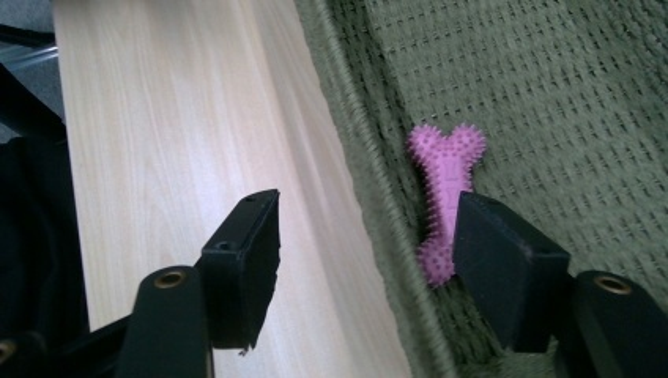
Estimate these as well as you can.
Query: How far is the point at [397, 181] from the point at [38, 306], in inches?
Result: approximately 14.3 inches
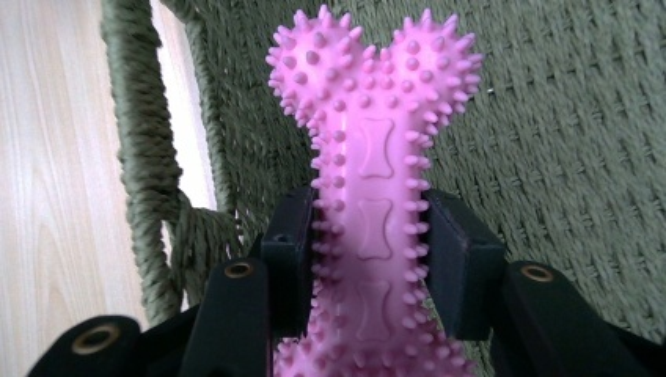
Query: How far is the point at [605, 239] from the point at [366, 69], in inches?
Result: approximately 6.4 inches
